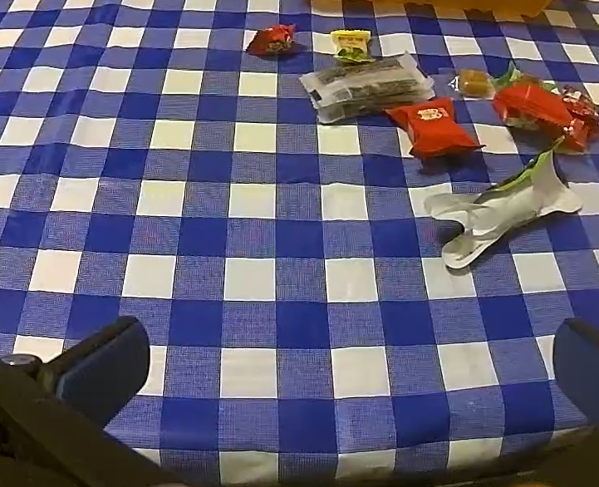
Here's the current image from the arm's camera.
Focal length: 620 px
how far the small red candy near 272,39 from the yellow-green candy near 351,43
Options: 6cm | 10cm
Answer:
6cm
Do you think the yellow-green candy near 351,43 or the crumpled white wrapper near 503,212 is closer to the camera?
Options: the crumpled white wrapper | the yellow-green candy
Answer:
the crumpled white wrapper
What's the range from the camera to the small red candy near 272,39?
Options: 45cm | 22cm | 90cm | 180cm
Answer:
45cm
